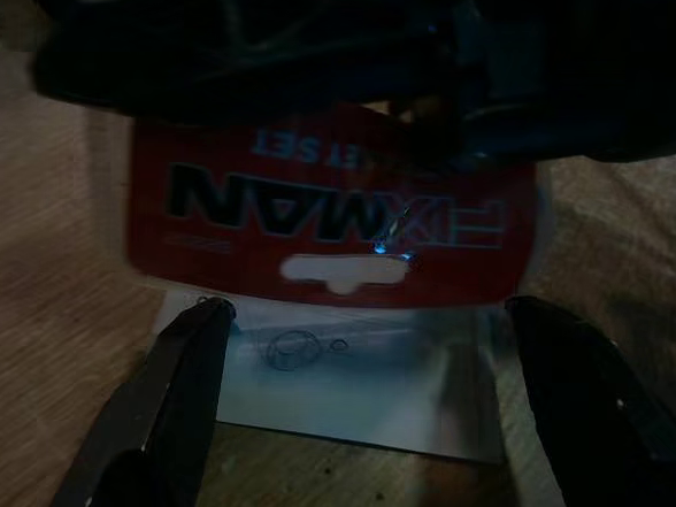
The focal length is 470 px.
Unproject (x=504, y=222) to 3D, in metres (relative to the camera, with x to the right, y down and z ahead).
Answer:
(0.040, -0.008, 0.114)

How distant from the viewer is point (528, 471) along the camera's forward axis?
0.337 ft

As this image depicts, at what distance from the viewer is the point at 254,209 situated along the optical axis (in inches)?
3.80

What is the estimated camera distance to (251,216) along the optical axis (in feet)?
0.32

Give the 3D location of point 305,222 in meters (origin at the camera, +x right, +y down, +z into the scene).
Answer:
(-0.007, -0.007, 0.099)

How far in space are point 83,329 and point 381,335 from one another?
0.08 meters

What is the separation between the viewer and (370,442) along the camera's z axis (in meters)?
0.11

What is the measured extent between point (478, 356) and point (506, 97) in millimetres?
72

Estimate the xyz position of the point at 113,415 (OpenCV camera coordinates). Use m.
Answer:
(-0.035, 0.025, 0.073)

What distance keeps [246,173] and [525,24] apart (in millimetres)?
53

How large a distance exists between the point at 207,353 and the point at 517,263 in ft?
0.26

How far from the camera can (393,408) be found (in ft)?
0.37

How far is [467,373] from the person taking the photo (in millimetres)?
119

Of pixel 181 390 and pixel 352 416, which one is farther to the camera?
pixel 352 416

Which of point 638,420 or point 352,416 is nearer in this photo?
point 638,420

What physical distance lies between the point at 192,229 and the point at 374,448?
0.06 meters

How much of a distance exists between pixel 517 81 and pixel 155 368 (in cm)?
6.9

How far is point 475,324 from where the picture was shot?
0.407 ft

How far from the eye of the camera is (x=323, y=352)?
0.12 metres

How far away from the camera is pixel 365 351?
0.12 m

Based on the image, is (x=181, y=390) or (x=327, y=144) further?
(x=327, y=144)
